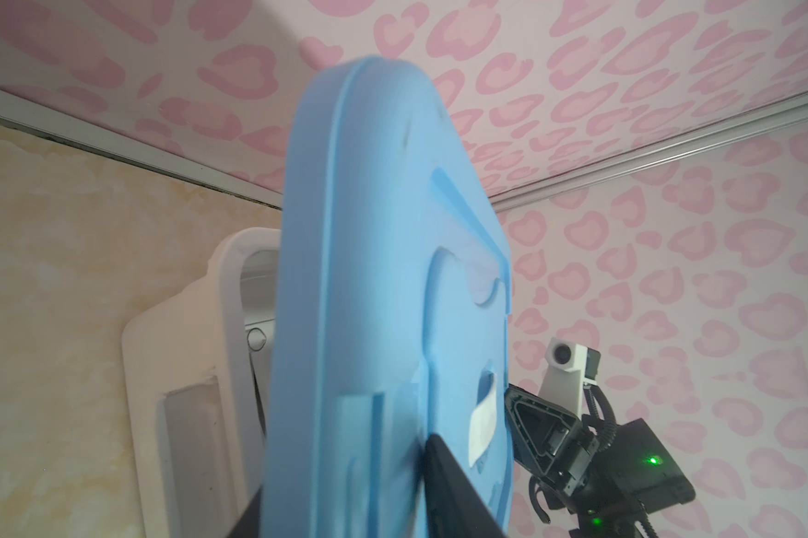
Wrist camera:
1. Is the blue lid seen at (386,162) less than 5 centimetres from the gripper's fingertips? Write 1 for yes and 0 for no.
0
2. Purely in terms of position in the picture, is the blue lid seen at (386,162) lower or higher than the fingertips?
higher
